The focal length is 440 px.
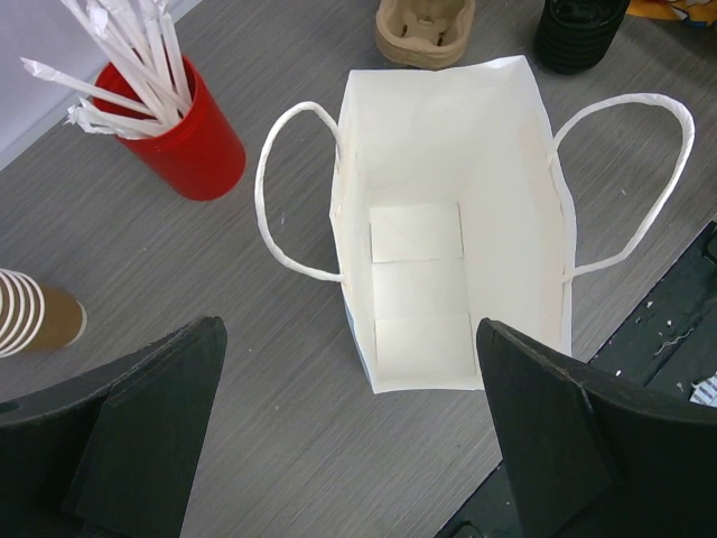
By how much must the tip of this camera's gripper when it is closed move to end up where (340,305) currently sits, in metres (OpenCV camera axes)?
(-0.020, 0.022, 0.371)

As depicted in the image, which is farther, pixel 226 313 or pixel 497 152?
pixel 226 313

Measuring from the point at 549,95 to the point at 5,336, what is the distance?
0.67m

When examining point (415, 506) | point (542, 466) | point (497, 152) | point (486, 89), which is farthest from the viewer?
point (415, 506)

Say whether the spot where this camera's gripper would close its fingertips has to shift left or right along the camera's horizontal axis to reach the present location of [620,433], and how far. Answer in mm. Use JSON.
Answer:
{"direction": "right", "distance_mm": 45}

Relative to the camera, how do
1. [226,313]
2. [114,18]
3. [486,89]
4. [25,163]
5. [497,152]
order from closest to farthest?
[486,89]
[497,152]
[114,18]
[226,313]
[25,163]

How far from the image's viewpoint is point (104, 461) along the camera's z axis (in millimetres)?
78

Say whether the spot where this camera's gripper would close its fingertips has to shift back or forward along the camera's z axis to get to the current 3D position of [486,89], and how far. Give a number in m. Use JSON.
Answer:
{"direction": "forward", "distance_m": 0.151}

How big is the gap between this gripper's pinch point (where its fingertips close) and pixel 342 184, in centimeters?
15.1

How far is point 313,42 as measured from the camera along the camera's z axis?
0.60 m

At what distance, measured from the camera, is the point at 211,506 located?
480 mm

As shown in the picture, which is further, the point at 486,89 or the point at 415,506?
the point at 415,506

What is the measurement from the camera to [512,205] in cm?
35.1

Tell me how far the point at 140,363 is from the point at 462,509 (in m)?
0.47

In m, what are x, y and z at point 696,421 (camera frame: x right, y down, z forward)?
(0.045, 0.020, 0.058)

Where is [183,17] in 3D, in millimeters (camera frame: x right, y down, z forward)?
(-251, -361, 619)

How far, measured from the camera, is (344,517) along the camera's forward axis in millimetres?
472

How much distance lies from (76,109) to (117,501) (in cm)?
37.1

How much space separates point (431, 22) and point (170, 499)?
0.60 m

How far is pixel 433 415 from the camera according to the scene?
490 millimetres

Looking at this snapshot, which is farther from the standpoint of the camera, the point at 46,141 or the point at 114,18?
the point at 46,141

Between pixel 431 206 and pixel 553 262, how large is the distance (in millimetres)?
272

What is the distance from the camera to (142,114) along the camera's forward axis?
0.47 metres

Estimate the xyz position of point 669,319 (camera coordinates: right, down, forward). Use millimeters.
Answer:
(355, 56, 499)

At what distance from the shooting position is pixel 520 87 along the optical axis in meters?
0.28

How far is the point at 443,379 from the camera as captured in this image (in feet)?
1.63

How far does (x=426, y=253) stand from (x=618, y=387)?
0.45 metres
